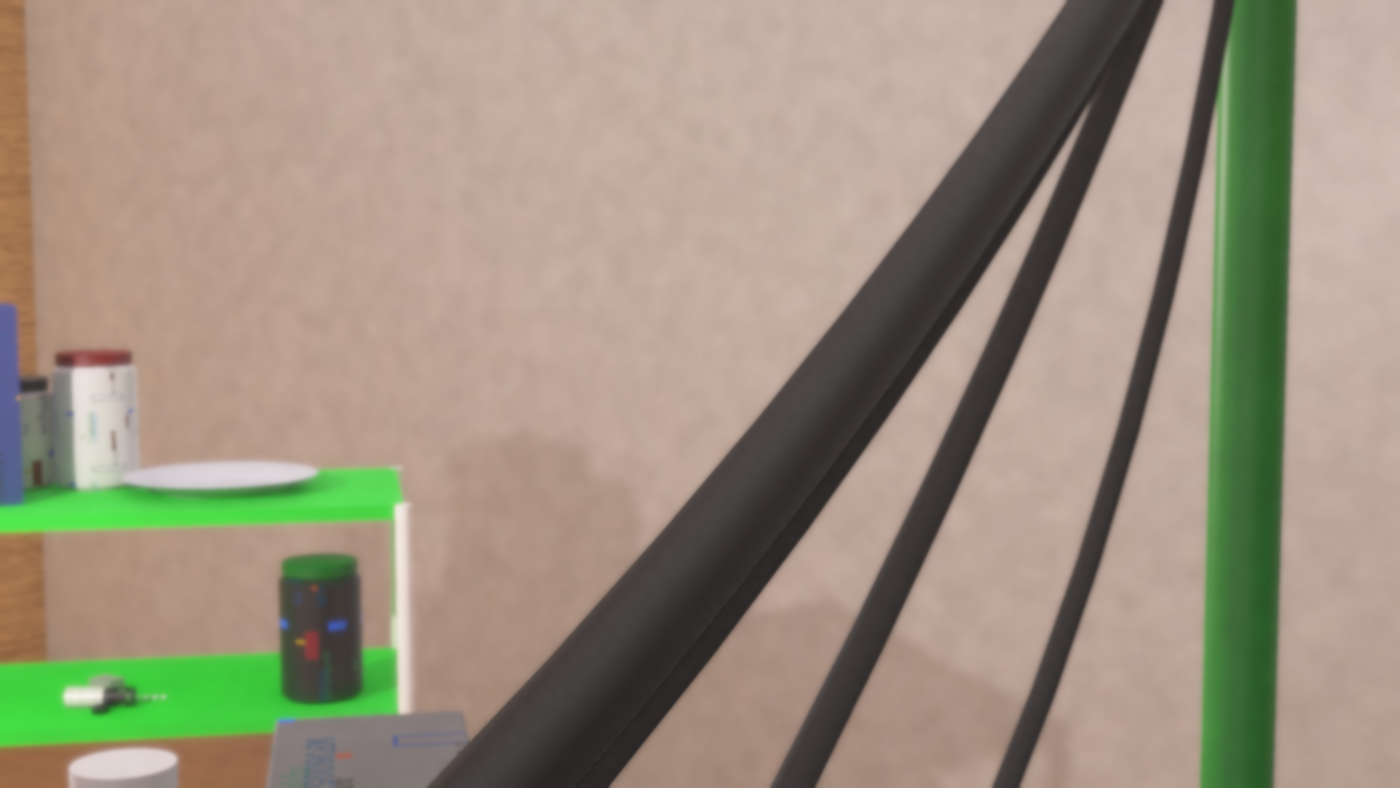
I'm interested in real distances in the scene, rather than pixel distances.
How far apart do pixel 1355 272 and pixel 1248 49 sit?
2589 mm

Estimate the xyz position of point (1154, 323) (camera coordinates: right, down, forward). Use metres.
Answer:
(0.091, -0.014, 0.363)

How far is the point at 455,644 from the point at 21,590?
4.679ft

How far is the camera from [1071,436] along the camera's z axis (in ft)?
10.22

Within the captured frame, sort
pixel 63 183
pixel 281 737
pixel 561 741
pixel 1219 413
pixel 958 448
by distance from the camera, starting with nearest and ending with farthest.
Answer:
pixel 561 741
pixel 958 448
pixel 1219 413
pixel 281 737
pixel 63 183

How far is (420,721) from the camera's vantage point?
0.56 metres

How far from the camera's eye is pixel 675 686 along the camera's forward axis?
0.22m

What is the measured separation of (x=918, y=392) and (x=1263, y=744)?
286.7 centimetres

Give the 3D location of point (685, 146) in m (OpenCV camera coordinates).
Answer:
(-0.028, -0.479, 3.515)

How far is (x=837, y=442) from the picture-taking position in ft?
0.80

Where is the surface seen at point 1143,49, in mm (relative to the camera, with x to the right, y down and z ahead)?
(84, -65, 343)

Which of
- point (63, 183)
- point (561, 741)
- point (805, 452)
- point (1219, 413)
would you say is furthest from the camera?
point (63, 183)

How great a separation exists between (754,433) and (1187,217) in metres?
0.17

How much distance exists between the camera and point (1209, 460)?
422 millimetres

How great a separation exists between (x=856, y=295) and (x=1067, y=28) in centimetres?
8.2

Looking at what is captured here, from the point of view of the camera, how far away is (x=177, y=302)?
4.37 metres

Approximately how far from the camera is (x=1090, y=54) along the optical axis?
314mm

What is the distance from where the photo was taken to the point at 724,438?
351.7cm

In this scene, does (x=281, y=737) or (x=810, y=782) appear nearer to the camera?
(x=810, y=782)

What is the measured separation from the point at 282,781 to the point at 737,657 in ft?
10.08

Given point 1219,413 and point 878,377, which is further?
point 1219,413

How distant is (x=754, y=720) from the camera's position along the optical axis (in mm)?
3529

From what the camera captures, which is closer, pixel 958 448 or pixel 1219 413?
pixel 958 448
